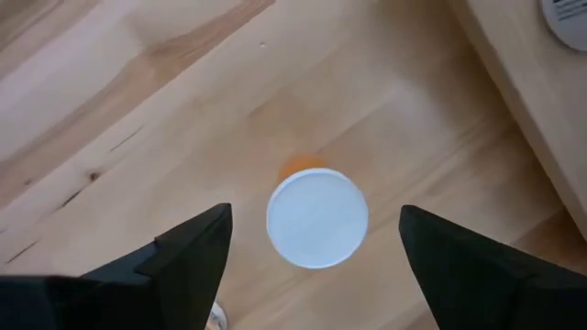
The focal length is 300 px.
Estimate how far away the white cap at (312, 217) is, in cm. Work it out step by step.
Physical span ≈ 4.6 cm
Edge pixels: (284, 259), (343, 174)
Apparent span = √((343 - 284)² + (259 - 174)²) = 103 px
Depth = focal length × physical span / apparent span = 300 × 4.6 / 103 = 13.4 cm
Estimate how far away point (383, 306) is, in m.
0.215
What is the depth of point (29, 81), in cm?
17.5
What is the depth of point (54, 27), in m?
0.170
